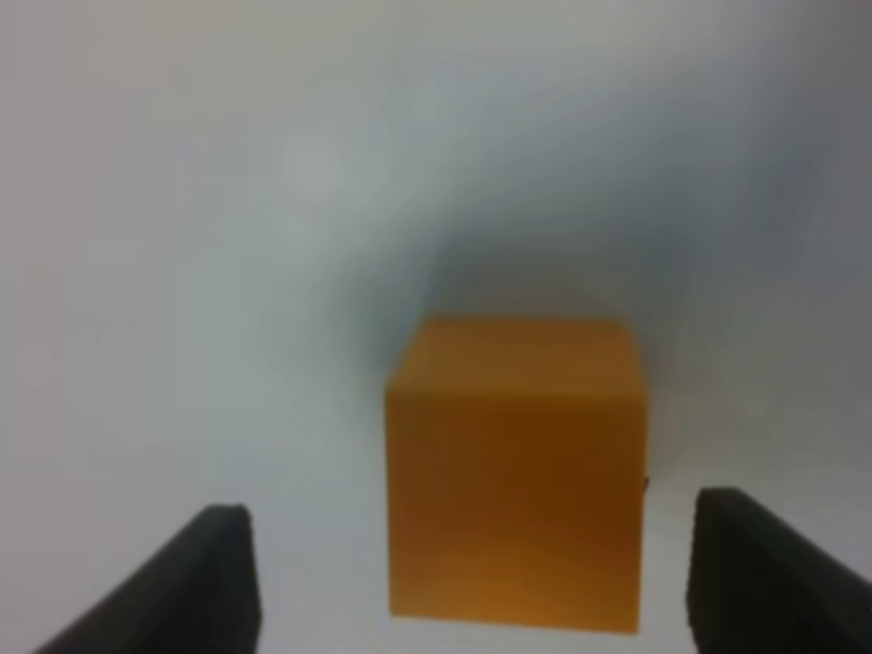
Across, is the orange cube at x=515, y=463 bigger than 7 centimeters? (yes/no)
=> No
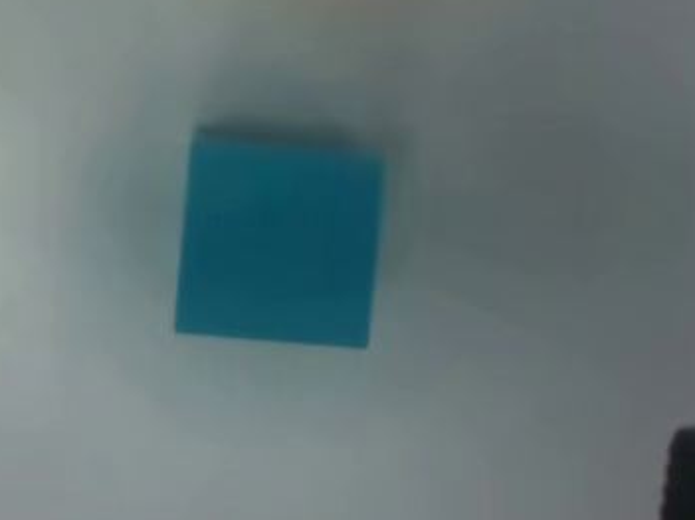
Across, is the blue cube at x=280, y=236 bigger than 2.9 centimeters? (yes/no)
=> Yes
